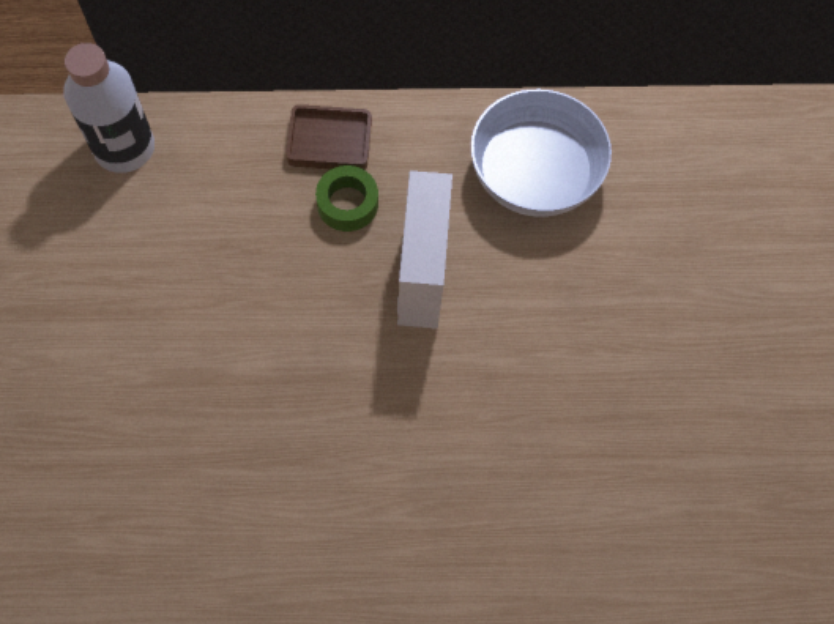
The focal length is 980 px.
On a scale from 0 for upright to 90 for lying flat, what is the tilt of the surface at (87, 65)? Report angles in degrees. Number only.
89
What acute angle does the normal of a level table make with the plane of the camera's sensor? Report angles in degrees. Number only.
67
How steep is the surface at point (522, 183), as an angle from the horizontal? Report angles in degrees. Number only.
0
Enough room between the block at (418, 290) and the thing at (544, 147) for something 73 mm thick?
no
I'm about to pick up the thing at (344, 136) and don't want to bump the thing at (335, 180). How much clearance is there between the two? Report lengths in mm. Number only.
7
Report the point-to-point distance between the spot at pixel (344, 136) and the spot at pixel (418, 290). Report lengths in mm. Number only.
198
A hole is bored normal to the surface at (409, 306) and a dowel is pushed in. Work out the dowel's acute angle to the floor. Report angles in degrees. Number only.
0
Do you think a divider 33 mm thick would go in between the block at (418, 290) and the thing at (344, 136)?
yes
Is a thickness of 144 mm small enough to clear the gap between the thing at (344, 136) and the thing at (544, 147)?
no
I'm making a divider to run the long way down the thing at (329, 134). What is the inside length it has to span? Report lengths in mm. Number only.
63
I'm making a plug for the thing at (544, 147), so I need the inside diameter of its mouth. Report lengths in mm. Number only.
112
